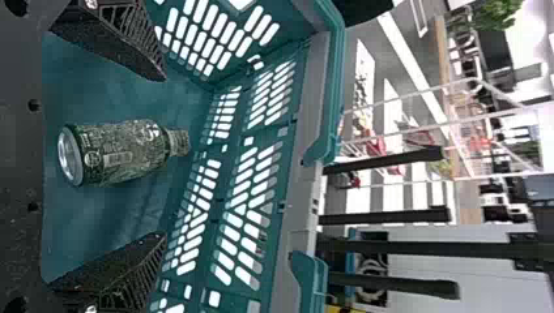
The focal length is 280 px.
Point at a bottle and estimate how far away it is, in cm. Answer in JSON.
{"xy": [110, 153], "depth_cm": 28.5}
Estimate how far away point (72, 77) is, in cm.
32.6
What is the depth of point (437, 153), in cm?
137.9
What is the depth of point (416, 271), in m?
1.74
